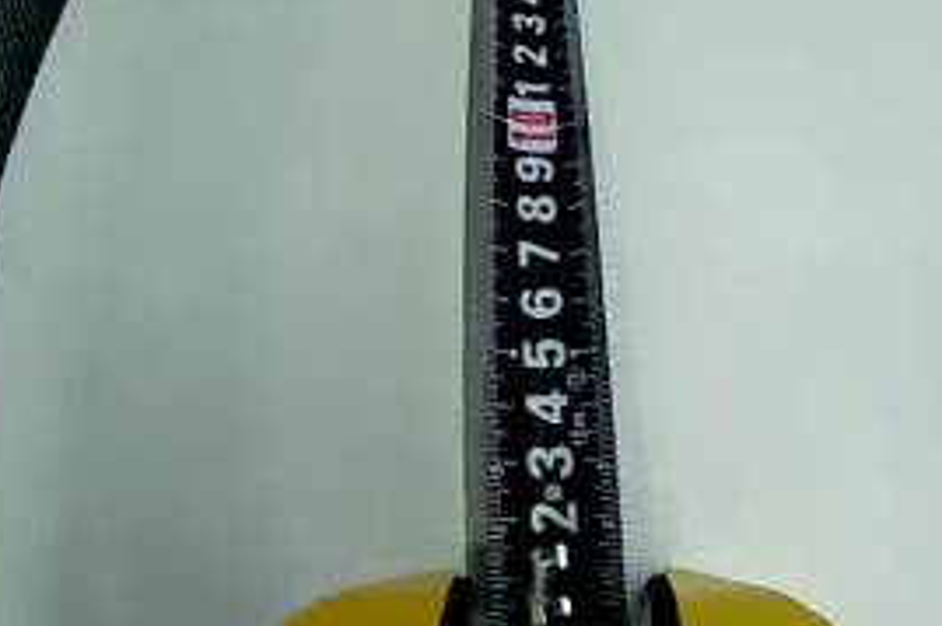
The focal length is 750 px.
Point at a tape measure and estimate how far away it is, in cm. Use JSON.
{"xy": [551, 568], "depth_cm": 11.8}
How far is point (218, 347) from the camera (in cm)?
14.9
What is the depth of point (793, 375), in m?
0.142
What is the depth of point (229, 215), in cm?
16.3
